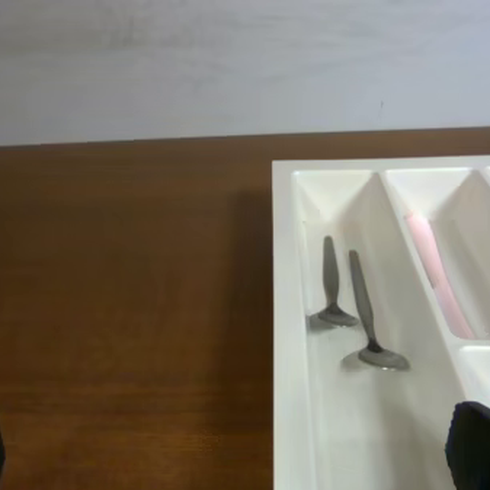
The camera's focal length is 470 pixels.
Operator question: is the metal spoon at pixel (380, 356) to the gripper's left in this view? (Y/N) N.
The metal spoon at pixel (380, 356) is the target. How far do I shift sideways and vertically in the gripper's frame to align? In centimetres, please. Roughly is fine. Right: 10 cm, then down: 11 cm.
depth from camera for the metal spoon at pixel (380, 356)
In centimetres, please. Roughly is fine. 30 cm.
